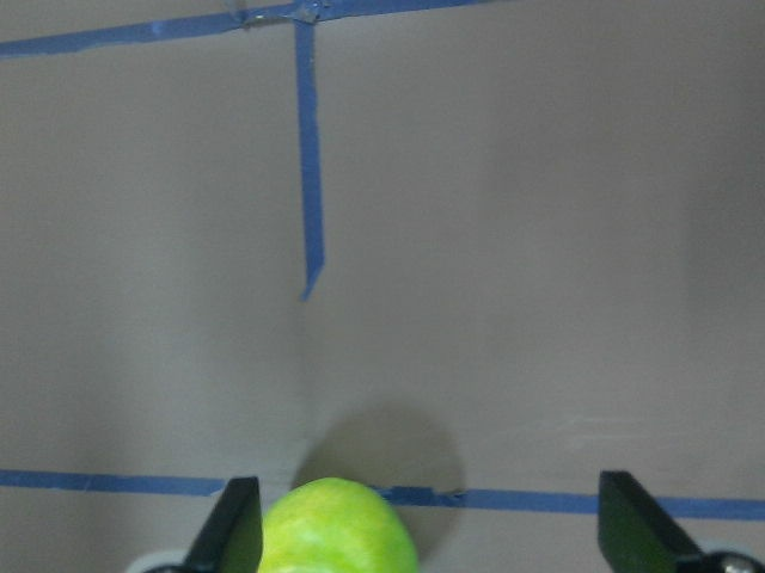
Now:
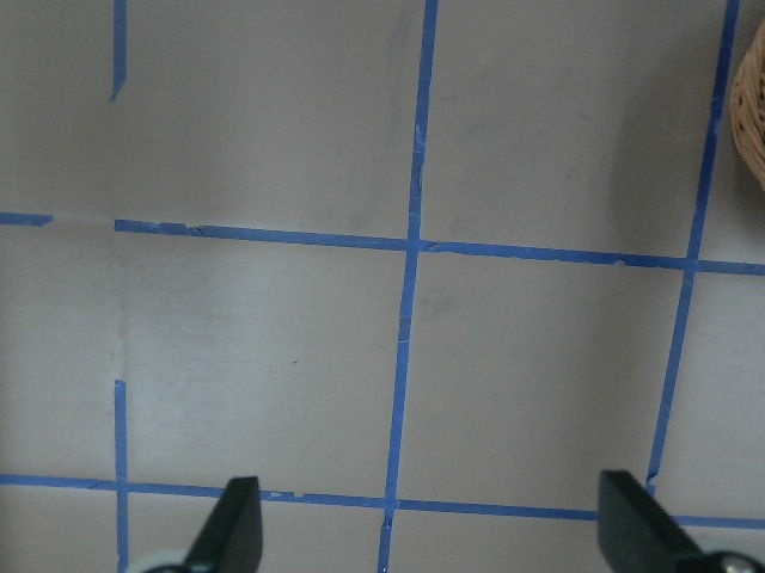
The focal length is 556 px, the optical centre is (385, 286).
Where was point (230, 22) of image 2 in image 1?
[493, 151]
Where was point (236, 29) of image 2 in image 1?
[504, 161]
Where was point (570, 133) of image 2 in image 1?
out of view
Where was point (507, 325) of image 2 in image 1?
out of view
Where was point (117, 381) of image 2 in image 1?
out of view
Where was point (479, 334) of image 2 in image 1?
out of view
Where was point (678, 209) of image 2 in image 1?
out of view
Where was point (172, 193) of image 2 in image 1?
[406, 437]
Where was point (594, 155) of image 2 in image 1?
out of view
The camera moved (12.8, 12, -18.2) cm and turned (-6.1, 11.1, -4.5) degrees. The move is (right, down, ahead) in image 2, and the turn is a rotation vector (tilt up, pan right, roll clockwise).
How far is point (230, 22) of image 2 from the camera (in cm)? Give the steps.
In image 1: (493, 151)
Lens distortion: small
With the camera's turn undone = (493, 151) rotated by (6.1, -11.1, 4.5) degrees = (398, 95)
Disparity in x = 398 - 230 = 168 px
Pixels from centre = 398 - 385 = 13 px
Depth = (focal length * move right - pixels from centre * move ahead) / disparity = (556 * 12.8 - 13 * (-18.2)) / 168 = (7116.8 - (-236.6)) / 168 = 7353.4 / 168 = 43.8 cm
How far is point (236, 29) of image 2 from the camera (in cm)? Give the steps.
In image 1: (504, 161)
Lens distortion: small
With the camera's turn undone = (504, 161) rotated by (6.1, -11.1, 4.5) degrees = (408, 106)
Disparity in x = 408 - 236 = 172 px
Pixels from centre = 408 - 385 = 23 px
Depth = (focal length * move right - pixels from centre * move ahead) / disparity = (556 * 12.8 - 23 * (-18.2)) / 172 = (7116.8 - (-418.6)) / 172 = 7535.4 / 172 = 43.8 cm
